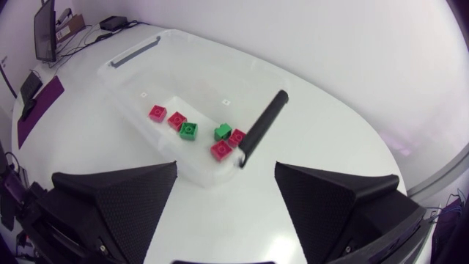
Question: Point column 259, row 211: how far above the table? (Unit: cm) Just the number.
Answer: 0.0

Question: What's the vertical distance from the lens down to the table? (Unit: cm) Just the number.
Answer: 31.6

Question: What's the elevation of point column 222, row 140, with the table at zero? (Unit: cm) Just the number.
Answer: 2.8

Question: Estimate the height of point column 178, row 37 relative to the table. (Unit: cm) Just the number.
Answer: 16.7

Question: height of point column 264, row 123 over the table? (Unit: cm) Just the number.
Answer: 18.2

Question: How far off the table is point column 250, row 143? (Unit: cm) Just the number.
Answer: 18.2

